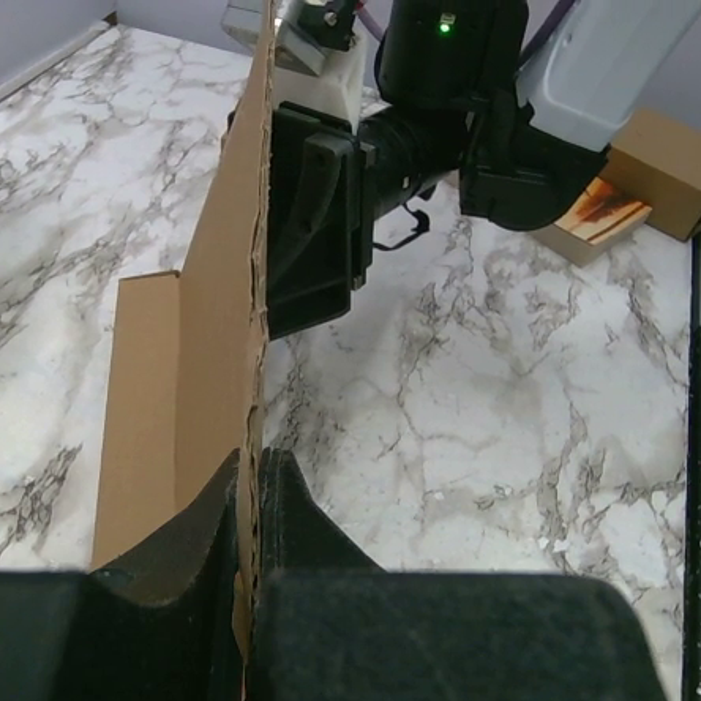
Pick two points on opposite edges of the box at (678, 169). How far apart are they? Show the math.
Real size: about 10.0 cm
Endpoints: (651, 224), (697, 133)
Size in the image = sqrt((697 - 651)^2 + (224 - 133)^2) = 102 px
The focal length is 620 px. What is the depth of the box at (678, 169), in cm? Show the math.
Distance = focal length * real size / size in the image = 620 * 10.0 / 102 = 60.8 cm
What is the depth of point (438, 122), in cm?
36.6
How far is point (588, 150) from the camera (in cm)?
34.4
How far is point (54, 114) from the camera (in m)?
0.648
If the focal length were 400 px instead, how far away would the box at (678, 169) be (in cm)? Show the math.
Distance = focal length * real size / size in the image = 400 * 10.0 / 102 = 39.2 cm
